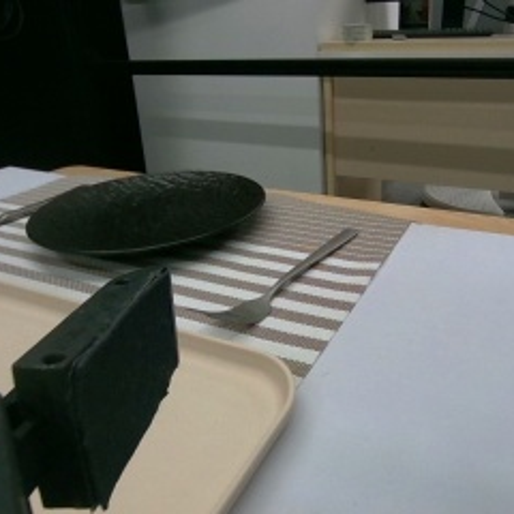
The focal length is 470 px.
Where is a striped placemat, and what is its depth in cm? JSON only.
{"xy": [225, 268], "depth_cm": 35.7}
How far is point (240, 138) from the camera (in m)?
1.626
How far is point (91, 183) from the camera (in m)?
0.579
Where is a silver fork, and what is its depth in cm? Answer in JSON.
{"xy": [247, 313], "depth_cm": 29.9}
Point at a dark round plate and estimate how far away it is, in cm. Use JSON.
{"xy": [142, 213], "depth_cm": 44.8}
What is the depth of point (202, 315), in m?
0.300
